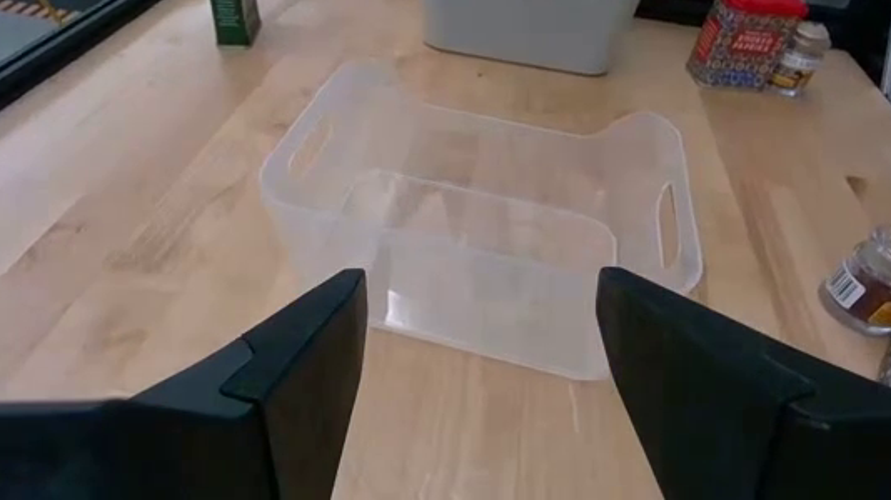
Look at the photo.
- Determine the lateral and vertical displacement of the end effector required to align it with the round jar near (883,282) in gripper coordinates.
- Right: 232 millimetres, down: 80 millimetres.
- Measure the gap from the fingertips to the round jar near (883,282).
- About 291 millimetres.
